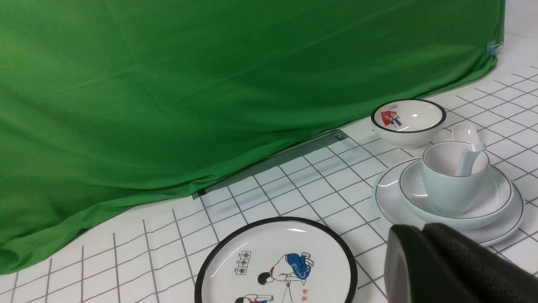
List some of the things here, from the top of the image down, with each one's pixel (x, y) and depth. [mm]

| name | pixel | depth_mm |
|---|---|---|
| green cloth | [108, 108] | 547 |
| white bowl with black rim | [403, 123] | 649 |
| ceramic spoon | [463, 131] | 596 |
| white bowl with black rim | [497, 191] | 456 |
| light blue cup | [451, 195] | 439 |
| white plate with black rim | [386, 198] | 519 |
| white plate with black rim | [278, 259] | 474 |

